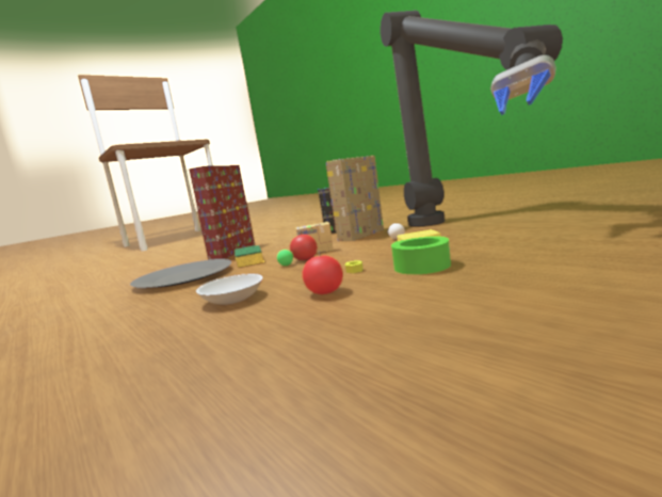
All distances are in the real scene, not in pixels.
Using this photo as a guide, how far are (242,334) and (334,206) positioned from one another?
651 millimetres

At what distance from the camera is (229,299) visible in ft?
2.13

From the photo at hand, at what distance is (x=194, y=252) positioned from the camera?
1375 millimetres

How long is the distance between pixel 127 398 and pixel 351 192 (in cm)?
81.3

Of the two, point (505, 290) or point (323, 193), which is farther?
point (323, 193)

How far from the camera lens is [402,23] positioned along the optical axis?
3.570 feet

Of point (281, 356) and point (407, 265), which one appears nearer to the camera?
point (281, 356)

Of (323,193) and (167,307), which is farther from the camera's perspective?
(323,193)

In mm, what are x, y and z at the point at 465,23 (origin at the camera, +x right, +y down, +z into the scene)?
(345, -576, 966)

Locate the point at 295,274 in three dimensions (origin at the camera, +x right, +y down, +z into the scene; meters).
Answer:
(-0.076, 0.057, 0.814)

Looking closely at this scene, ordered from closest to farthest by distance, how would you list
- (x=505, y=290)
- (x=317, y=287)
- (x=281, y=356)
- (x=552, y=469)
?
(x=552, y=469), (x=281, y=356), (x=505, y=290), (x=317, y=287)

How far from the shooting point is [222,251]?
3.684 feet

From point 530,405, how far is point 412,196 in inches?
36.25

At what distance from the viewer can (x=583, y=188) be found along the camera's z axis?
4.843 feet

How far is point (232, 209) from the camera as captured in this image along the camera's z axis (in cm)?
119.6

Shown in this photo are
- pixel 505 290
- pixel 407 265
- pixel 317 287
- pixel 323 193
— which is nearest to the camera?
pixel 505 290

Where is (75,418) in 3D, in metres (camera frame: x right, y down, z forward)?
(-0.254, 0.169, 0.373)

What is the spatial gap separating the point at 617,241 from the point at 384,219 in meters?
0.85

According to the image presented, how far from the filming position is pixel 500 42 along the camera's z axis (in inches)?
35.11

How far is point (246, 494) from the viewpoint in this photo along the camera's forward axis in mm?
248

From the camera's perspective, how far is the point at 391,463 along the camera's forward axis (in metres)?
0.26

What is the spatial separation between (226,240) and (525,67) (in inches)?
34.65

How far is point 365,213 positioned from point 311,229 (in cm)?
22.6
